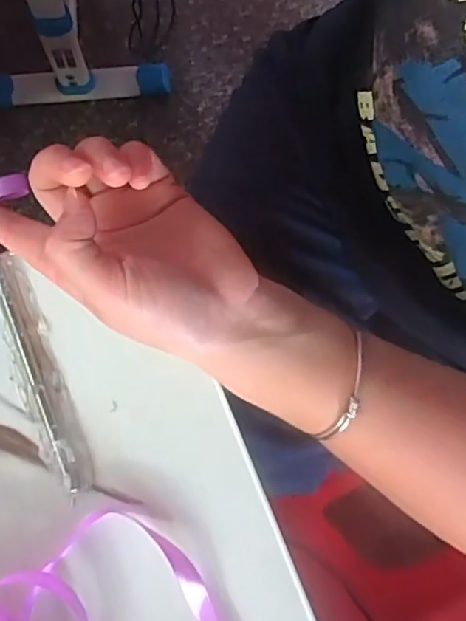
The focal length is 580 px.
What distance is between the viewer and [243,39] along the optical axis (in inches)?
40.38

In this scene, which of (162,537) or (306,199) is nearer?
(162,537)

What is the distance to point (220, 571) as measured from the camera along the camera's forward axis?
284 mm

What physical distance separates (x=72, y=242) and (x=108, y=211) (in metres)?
0.039

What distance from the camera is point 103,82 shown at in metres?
0.958

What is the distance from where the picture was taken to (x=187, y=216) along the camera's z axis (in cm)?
26.9

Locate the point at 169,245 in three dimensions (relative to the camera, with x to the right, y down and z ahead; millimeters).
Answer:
(-30, -31, 262)

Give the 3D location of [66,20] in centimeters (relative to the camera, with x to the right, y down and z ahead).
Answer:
(-23.9, -41.7, 76.2)

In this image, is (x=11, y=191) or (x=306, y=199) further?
(x=306, y=199)

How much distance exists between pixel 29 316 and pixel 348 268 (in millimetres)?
224

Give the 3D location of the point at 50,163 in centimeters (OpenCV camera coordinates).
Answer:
(-7.6, -6.2, 22.9)

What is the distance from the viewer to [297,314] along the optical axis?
27.3 centimetres

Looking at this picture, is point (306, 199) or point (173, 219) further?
point (306, 199)

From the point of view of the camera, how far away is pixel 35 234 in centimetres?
26.4

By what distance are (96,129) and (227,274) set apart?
2.720 feet

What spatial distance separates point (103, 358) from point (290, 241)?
0.564 ft

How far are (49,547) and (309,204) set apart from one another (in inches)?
10.22

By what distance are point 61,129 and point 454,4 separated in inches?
35.20

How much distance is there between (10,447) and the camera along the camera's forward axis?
27.7 cm

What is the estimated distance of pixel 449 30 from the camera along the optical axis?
0.197 m

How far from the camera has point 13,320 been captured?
275 millimetres
